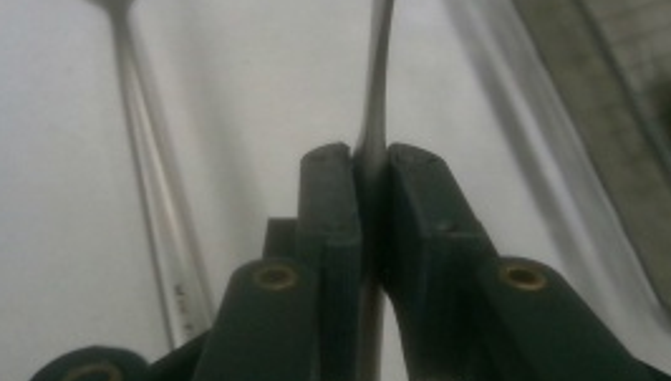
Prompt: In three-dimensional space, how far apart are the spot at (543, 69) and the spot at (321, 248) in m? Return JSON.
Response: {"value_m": 0.153}

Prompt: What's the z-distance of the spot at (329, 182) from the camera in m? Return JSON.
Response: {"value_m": 0.085}

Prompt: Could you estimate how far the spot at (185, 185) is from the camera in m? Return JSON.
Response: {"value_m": 0.168}

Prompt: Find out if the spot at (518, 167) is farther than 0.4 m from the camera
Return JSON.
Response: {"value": false}

